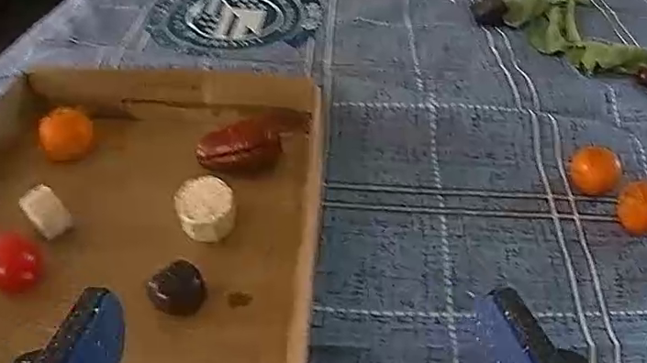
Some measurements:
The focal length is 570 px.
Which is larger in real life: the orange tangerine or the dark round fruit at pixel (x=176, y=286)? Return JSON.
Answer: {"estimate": "orange tangerine"}
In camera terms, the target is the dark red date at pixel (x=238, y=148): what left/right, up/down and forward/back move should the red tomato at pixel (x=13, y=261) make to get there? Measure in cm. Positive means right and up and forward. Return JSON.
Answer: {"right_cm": 10.1, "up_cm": 5.3, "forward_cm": 7.7}
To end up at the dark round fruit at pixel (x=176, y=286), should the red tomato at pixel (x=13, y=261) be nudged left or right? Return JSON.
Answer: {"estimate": "right"}
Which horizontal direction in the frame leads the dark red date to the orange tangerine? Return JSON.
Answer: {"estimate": "left"}
